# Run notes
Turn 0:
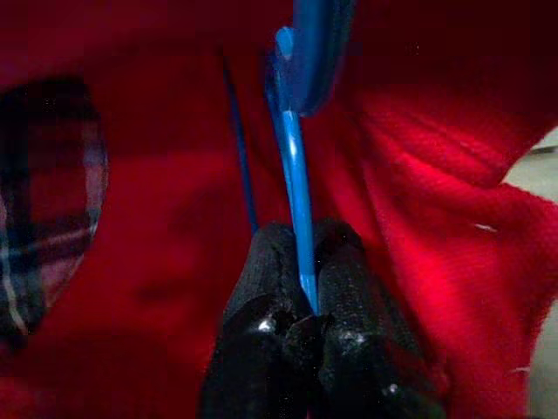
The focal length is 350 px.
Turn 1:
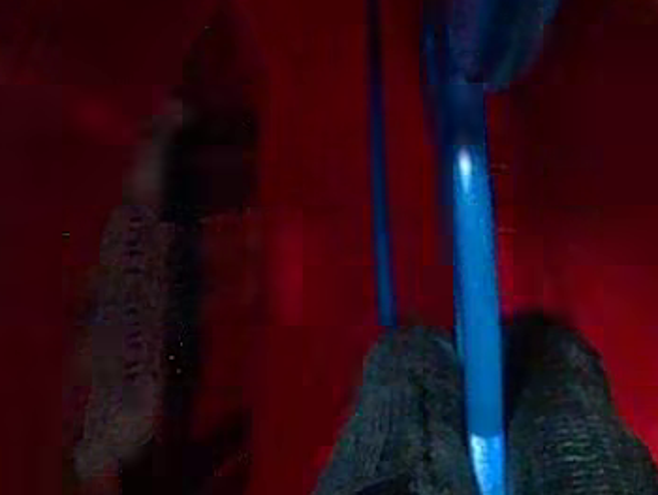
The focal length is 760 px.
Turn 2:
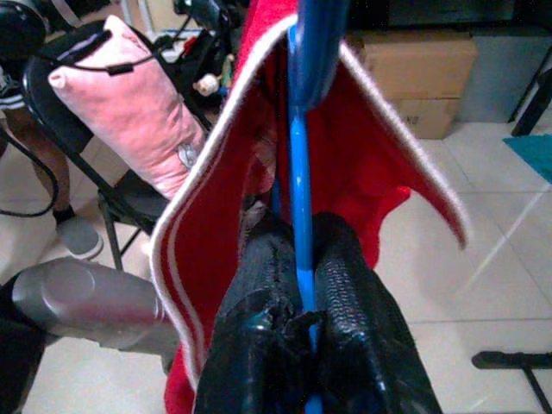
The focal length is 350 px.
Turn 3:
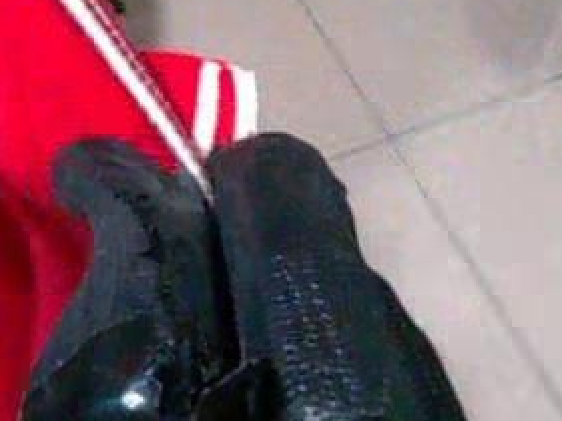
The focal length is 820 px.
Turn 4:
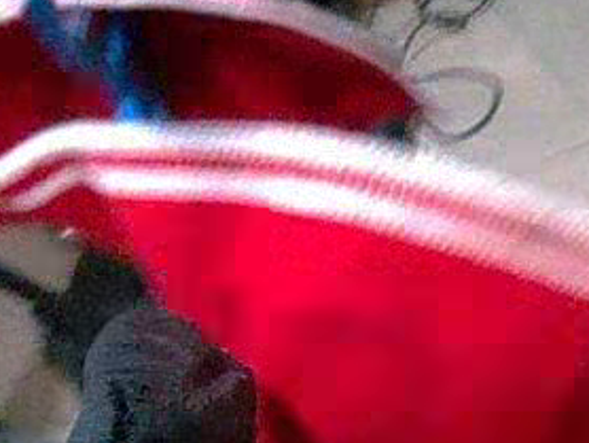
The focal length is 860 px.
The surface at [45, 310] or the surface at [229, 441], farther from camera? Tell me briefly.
The surface at [45, 310], I'd say.
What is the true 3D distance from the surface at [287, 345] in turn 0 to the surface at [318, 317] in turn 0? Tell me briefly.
Around 0.8 cm.
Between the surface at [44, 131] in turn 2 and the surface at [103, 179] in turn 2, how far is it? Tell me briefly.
approx 13.9 cm
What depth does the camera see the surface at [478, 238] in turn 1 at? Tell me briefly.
Roughly 8.2 cm from the viewpoint.
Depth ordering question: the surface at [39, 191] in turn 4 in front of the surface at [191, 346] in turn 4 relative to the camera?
No
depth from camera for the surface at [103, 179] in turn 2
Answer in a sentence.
The camera is 74.5 cm from the surface at [103, 179] in turn 2.
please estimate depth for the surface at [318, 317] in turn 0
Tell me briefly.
Close to 6.5 cm.
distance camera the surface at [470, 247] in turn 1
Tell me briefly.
8.1 cm or so.
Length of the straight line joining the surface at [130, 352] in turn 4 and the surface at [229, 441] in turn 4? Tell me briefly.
Close to 1.3 cm.
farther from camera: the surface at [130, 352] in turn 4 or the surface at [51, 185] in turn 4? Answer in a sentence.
I'd go with the surface at [51, 185] in turn 4.
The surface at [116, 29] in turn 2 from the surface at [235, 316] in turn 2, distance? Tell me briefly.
Approximately 88.5 cm.
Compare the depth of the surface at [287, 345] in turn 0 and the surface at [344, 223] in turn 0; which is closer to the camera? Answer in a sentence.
The surface at [287, 345] in turn 0 is closer to the camera.
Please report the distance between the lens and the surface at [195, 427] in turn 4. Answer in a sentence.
The camera is 7.8 cm from the surface at [195, 427] in turn 4.
